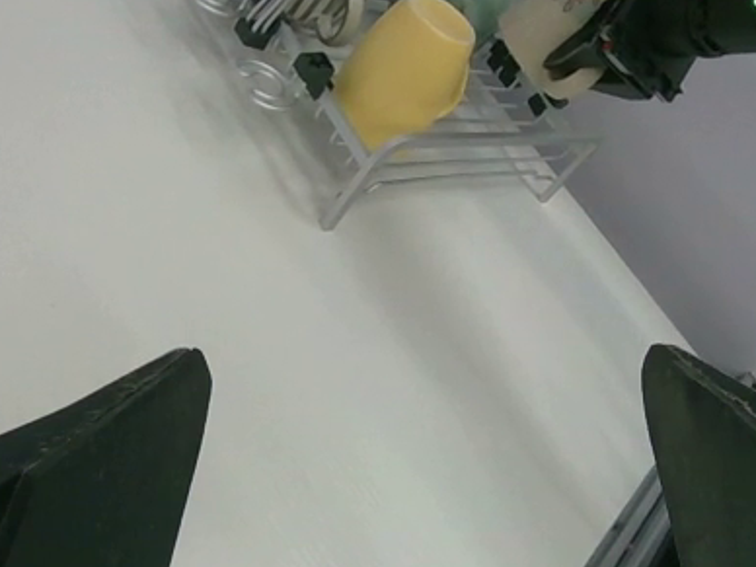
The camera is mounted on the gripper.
The yellow mug at (400, 80) measures 109mm across.
Looking through the camera, the yellow mug at (400, 80) is about 532mm away.
